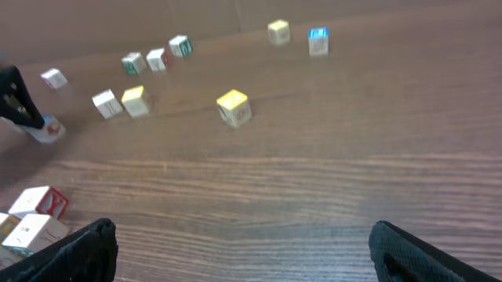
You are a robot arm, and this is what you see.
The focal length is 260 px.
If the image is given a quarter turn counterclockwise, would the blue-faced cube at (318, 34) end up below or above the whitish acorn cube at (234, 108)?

Above.

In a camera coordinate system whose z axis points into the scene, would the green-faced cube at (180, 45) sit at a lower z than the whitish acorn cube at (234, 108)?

No.

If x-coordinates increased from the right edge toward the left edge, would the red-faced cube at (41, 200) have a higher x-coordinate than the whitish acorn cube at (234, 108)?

Yes.

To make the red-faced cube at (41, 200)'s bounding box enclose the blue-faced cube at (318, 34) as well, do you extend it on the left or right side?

Right.

